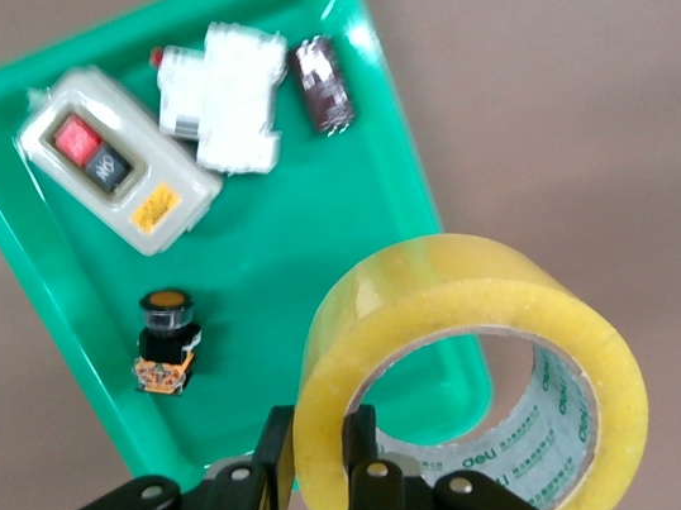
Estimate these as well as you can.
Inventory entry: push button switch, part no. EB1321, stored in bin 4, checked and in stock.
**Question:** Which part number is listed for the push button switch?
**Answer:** EB1321

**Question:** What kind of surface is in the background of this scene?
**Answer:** A plain brownish surface

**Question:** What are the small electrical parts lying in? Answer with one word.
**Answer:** Tray

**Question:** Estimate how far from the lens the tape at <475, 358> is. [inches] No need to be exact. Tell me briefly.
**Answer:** About 13 in from the camera.

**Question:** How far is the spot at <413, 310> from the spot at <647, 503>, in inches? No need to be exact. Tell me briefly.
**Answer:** Roughly 16 in.

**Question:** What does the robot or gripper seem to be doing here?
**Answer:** It is holding a roll of tape over the edge of a tray.

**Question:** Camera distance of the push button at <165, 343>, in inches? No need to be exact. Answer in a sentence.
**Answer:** Its depth is about 13 in.

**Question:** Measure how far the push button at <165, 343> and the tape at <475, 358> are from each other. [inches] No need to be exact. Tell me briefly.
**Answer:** About 8 in.

